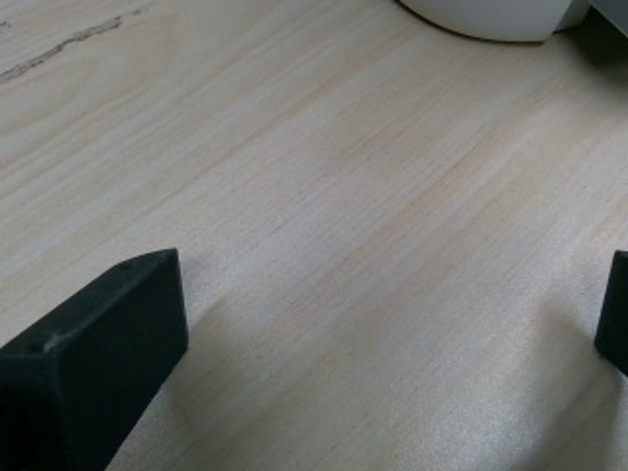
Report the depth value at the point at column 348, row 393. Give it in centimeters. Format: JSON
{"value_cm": 9.2}

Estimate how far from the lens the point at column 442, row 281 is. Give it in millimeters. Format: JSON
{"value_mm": 102}

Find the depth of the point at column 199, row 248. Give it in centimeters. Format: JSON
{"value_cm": 11.1}

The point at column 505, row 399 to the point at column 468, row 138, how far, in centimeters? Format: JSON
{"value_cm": 7.2}

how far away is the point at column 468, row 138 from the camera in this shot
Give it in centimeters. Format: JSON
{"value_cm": 12.0}

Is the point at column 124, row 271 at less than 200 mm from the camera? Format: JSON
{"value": true}

